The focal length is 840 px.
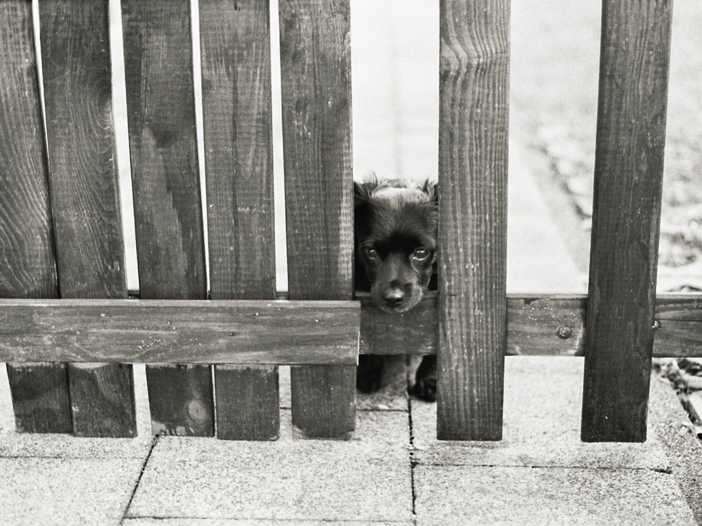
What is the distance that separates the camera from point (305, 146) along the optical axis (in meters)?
2.49

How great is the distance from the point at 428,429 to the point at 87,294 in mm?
1206

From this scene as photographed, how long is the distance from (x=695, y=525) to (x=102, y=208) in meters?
1.93

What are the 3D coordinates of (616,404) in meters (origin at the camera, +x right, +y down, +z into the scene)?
(0.84, 0.45, 2.66)

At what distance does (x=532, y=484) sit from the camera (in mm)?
2483

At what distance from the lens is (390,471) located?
8.43 ft

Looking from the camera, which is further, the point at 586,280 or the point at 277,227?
the point at 277,227

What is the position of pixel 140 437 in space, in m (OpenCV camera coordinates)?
(-0.70, 0.58, 2.78)

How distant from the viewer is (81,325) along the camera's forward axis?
102 inches

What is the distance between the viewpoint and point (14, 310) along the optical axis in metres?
2.60

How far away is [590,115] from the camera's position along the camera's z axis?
802 centimetres

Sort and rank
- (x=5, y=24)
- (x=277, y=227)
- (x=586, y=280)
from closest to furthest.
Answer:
(x=5, y=24), (x=586, y=280), (x=277, y=227)

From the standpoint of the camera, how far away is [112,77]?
2.57m

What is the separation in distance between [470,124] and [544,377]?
1.23m

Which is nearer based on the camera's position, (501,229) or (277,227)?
(501,229)

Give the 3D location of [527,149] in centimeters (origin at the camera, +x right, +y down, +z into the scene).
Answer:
(153, -99, 730)

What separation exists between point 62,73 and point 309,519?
1466 millimetres

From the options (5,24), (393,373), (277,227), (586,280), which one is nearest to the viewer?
(5,24)

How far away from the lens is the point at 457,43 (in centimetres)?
238

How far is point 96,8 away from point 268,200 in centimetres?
74

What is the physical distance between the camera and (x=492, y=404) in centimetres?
268

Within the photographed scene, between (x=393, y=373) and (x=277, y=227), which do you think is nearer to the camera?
(x=393, y=373)

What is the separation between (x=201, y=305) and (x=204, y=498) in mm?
568
